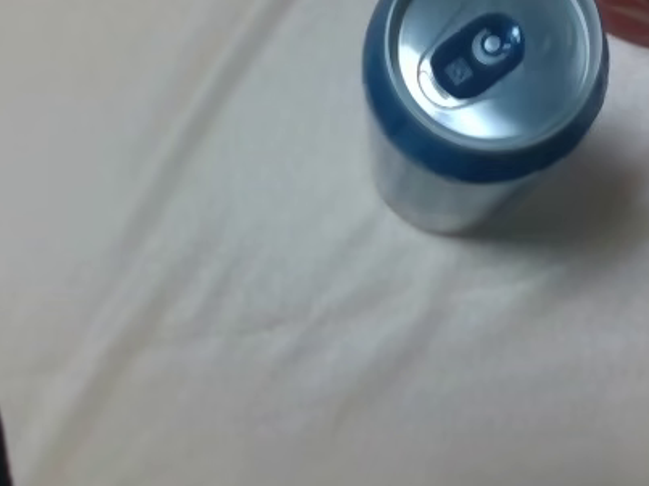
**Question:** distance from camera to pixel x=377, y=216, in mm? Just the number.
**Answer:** 407

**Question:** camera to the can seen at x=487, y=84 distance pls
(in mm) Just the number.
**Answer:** 244

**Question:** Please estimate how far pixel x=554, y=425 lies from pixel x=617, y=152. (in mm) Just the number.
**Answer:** 116

